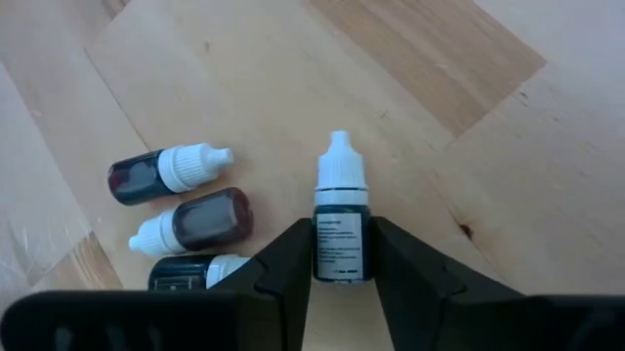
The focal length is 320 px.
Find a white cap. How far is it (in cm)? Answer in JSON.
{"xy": [191, 164], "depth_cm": 11.4}
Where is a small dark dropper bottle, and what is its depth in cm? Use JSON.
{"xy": [342, 249], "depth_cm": 9.4}
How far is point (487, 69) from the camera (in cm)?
10.5
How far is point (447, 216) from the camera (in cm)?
10.4
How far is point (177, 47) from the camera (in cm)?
14.0
